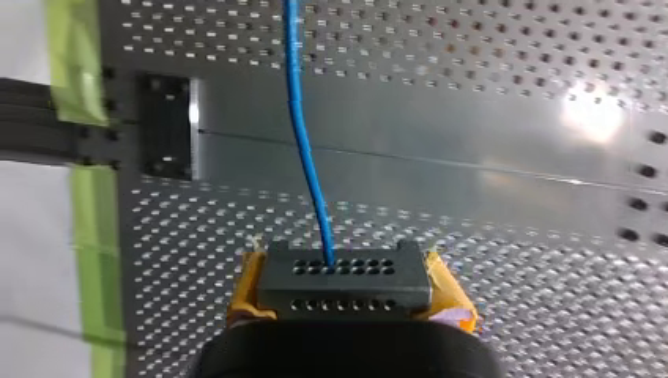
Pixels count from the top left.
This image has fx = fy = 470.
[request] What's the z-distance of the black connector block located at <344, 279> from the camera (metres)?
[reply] ~0.110 m
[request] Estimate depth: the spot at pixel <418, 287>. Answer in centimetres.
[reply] ~10.7 cm
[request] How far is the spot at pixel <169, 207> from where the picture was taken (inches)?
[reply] ~19.1 in
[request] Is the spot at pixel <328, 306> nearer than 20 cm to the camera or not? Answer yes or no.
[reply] Yes
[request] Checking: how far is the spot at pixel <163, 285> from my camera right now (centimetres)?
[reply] ~51.4 cm
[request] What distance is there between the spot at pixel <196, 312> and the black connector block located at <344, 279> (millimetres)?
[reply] ~450 mm
